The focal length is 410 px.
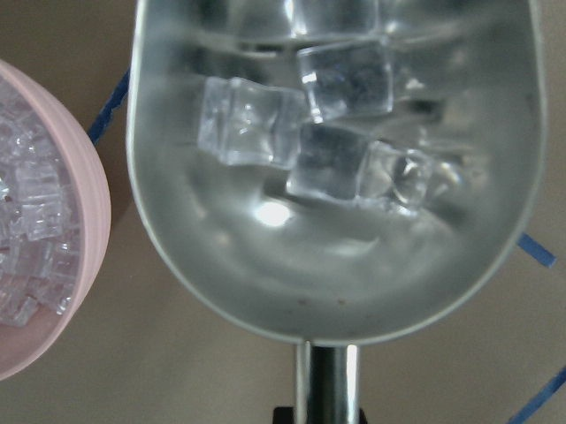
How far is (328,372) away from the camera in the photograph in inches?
3.11

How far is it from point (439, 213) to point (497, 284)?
0.743ft

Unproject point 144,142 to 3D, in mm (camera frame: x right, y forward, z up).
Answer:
(-35, 102, 17)

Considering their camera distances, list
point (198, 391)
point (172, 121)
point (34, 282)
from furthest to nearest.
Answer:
point (198, 391) > point (34, 282) > point (172, 121)

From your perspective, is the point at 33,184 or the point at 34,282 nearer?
the point at 33,184

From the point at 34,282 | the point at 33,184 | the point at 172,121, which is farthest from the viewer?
the point at 34,282

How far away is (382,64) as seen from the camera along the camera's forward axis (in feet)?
0.41

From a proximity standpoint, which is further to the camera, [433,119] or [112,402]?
[112,402]

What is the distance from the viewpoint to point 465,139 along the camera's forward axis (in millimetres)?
126

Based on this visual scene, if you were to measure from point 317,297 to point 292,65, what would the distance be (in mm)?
71

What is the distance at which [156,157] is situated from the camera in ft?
0.34

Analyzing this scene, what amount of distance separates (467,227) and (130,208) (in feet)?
0.82

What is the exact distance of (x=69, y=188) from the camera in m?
0.24

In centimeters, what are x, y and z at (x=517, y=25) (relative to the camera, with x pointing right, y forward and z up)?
(7.2, 12.5, 5.7)

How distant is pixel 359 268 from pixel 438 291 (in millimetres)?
20

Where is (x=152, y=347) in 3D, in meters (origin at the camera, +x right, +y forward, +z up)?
(-0.105, 0.328, -0.110)

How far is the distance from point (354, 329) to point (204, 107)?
0.07m

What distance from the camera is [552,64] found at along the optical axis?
0.900 ft

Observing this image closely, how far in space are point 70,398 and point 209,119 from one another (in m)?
0.33

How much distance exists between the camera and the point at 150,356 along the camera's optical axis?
0.33 m

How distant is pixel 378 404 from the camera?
330 millimetres

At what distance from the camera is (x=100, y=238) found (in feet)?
0.78

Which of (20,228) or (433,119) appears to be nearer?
(433,119)
